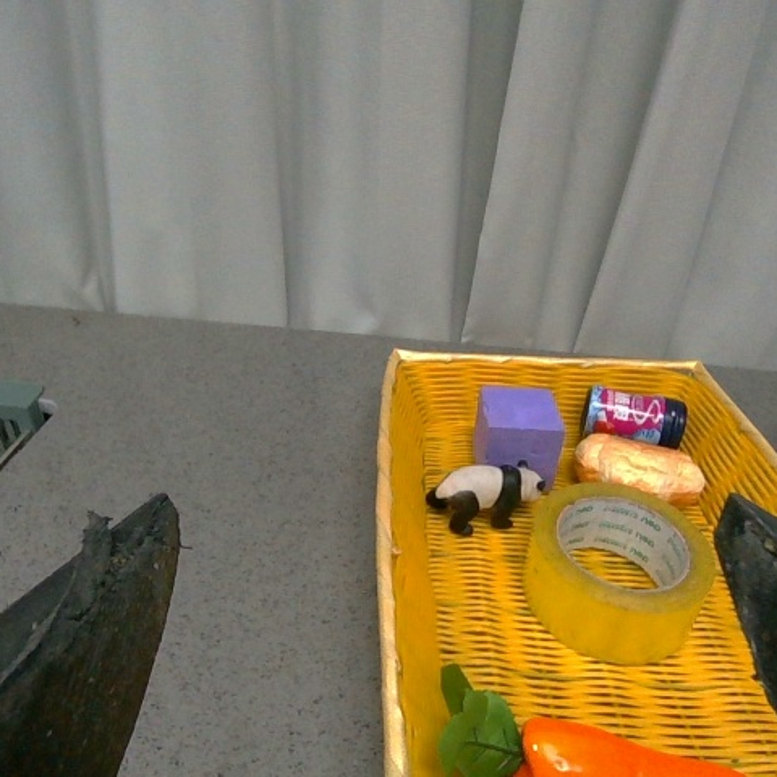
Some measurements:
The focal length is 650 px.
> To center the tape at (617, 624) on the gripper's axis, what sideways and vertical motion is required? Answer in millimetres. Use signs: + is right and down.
(127, 231)
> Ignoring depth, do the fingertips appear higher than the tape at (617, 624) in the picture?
yes
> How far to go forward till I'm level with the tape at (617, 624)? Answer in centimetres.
17.7
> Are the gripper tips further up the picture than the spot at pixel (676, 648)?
yes
